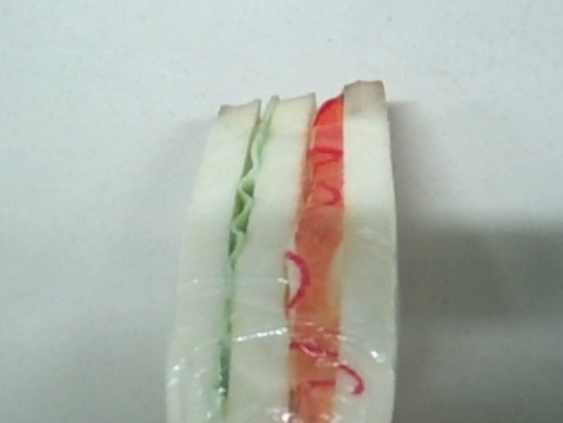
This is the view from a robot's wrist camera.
**Question:** The spot at pixel [204, 107] and the sandwich at [285, 368]: which one is nearer to the camera?
**Answer:** sandwich at [285, 368]

**Question:** The spot at pixel [68, 82] and the spot at pixel [205, 378]: which one is nearer to the camera?
**Answer:** spot at pixel [205, 378]

**Question:** The spot at pixel [47, 136] and the spot at pixel [541, 82]: which one is nearer to the camera?
**Answer:** spot at pixel [541, 82]

